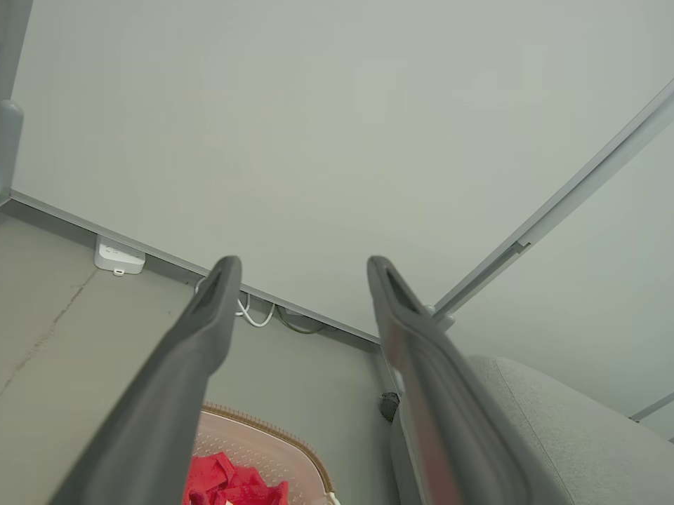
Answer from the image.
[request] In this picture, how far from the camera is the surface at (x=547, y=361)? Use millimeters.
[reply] About 1097mm from the camera.
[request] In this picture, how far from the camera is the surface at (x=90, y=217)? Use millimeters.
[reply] About 623mm from the camera.
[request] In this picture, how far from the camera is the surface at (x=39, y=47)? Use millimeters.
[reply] About 456mm from the camera.
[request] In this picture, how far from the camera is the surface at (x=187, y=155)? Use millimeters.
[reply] About 583mm from the camera.
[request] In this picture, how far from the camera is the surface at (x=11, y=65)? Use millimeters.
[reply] About 464mm from the camera.
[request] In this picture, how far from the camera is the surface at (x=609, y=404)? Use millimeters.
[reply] About 1307mm from the camera.
